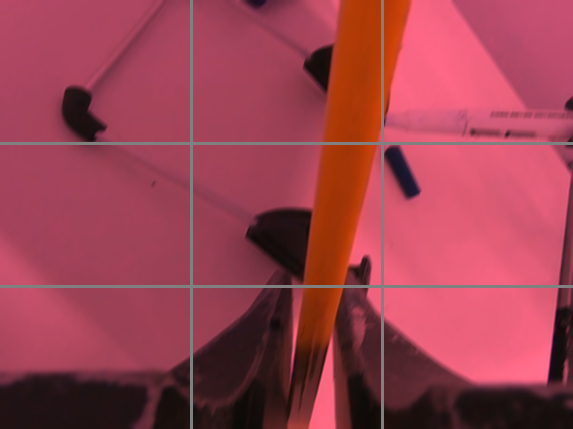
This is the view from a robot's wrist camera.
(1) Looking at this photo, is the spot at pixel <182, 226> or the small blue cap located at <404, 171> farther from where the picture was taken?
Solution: The small blue cap located at <404, 171>
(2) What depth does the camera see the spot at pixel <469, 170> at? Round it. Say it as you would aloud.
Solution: Forty-eight centimetres
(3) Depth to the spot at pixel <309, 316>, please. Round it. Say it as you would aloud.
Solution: Ten centimetres
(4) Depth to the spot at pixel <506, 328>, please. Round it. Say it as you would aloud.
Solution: Thirty-nine centimetres
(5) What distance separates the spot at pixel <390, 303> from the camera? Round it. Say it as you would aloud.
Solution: Thirty-one centimetres
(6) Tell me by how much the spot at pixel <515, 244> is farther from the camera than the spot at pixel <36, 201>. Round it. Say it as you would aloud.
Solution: Twenty-eight centimetres
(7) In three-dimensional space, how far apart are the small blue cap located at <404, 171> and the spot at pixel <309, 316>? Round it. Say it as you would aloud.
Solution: Thirty centimetres
